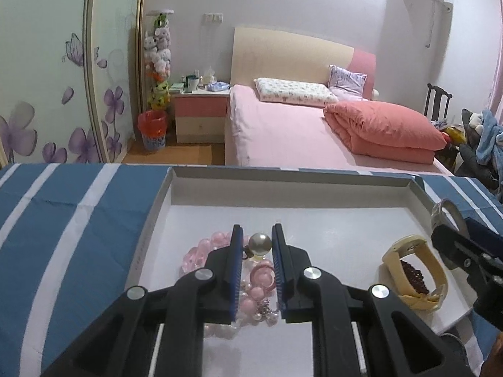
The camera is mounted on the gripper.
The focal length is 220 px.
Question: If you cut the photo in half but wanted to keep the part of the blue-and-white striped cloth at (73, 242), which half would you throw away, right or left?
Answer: Right.

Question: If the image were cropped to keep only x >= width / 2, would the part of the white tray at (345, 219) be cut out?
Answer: No.

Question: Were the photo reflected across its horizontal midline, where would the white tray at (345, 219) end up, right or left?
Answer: Right.

